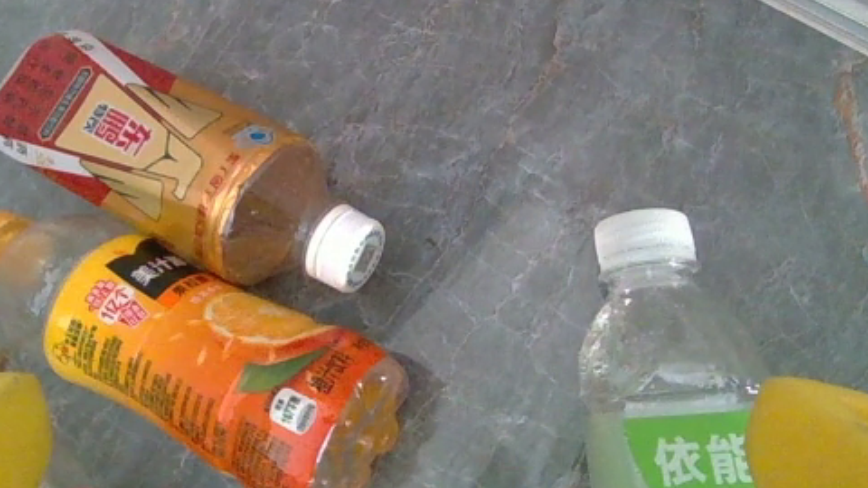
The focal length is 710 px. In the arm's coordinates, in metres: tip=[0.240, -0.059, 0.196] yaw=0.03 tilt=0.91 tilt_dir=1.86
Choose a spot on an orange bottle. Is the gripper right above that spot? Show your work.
Orange bottle: pixel (286, 400)
Spot straight below the gripper: (557, 438)
Error right in the image ≈ -0.076 m
Error up in the image ≈ 0.011 m
Image right, in the arm's axes = (cos(yaw), sin(yaw)) = (cos(0.03), sin(0.03)) = (1.000, 0.030)
Image up, in the arm's axes = (-sin(yaw), cos(yaw)) = (-0.030, 1.000)
Move = error right × image right + error up × image up = -0.076 × (1.000, 0.030) + 0.011 × (-0.030, 1.000) = (-0.076, 0.009) m
New position = tip + move = (0.240, -0.059) + (-0.076, 0.009) = (0.164, -0.050) m
Length of the move = √((-0.076)² + 0.009²) = 0.077 m
Lined up (within 0.02 m)? 0.077 ≥ 0.02, so no
